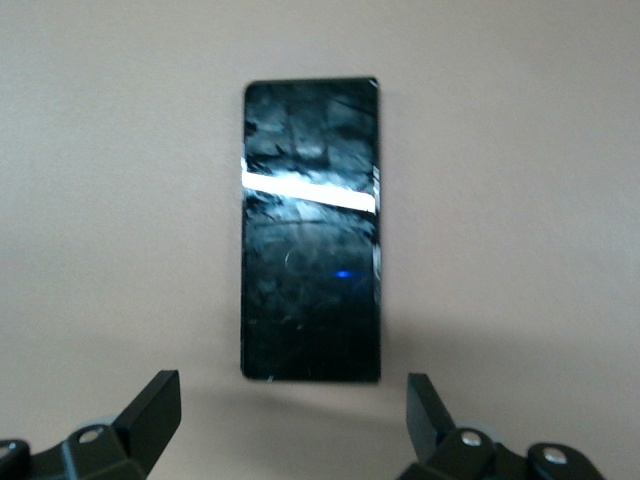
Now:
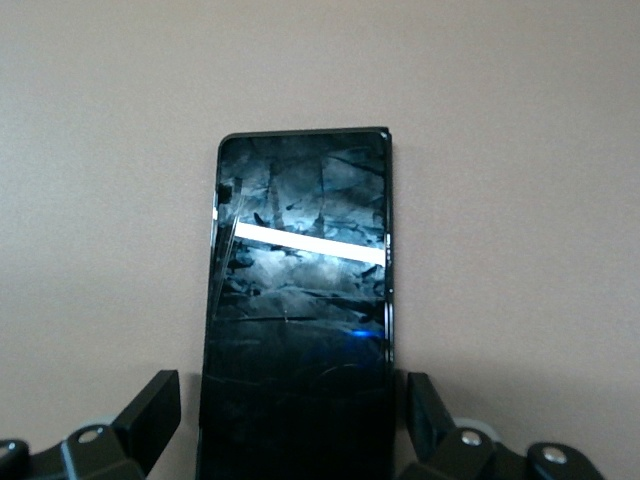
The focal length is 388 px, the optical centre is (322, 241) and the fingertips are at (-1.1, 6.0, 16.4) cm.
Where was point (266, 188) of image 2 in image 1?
[284, 125]
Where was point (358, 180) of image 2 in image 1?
[355, 121]
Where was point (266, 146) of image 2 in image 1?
[282, 91]
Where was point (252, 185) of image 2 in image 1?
[273, 122]
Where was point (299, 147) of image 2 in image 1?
[307, 92]
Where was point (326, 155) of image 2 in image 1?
[329, 98]
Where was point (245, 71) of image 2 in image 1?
[259, 25]
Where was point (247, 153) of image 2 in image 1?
[267, 97]
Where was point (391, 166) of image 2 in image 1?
[379, 112]
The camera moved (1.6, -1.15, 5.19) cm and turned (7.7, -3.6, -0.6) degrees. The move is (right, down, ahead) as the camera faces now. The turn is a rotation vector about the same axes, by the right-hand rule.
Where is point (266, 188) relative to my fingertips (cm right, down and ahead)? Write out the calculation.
Match in image 1: (284, 125)
Lens distortion: small
With the camera's turn undone = (284, 125) rotated by (-7.7, 3.6, 0.6) degrees = (310, 180)
Shift in x = 310 - 266 = 44 px
Pixels from centre = 310 - 322 = -12 px
Depth = (focal length * move right - pixels from centre * move ahead) / shift = (388 * 1.6 - (-12) * 5.19) / 44 = (620.8 - (-62.28)) / 44 = 683.08 / 44 = 15.5 cm
Right of the camera = (x - centre x) * depth / focal length = (266 - 322) * 15.5 / 388 = -2.2 cm
Down from the camera = (y - centre y) * depth / focal length = (188 - 241) * 15.5 / 388 = -2.1 cm
From the fingertips = (right, down, depth) - fingertips = (-2.2, -2.1, 15.5) - (-1.1, 6.0, 16.4) = (-1.1, -8.1, -0.9) cm
Is that point where the fingertips would close? no
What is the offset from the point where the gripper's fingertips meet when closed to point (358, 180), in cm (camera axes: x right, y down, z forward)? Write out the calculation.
Match in image 1: (355, 121)
Lens distortion: small
With the camera's turn undone = (355, 121) rotated by (-7.7, 3.6, 0.6) degrees = (379, 176)
Shift in x = 379 - 358 = 21 px
Pixels from centre = 379 - 322 = 57 px
Depth = (focal length * move right - pixels from centre * move ahead) / shift = (388 * 1.6 - 57 * 5.19) / 21 = (620.8 - 295.83) / 21 = 324.97 / 21 = 15.5 cm
Right of the camera = (x - centre x) * depth / focal length = (358 - 322) * 15.5 / 388 = 1.4 cm
Down from the camera = (y - centre y) * depth / focal length = (180 - 241) * 15.5 / 388 = -2.4 cm
From the fingertips = (right, down, depth) - fingertips = (1.4, -2.4, 15.5) - (-1.1, 6.0, 16.4) = (2.5, -8.4, -0.9) cm
Is that point where the fingertips would close? no
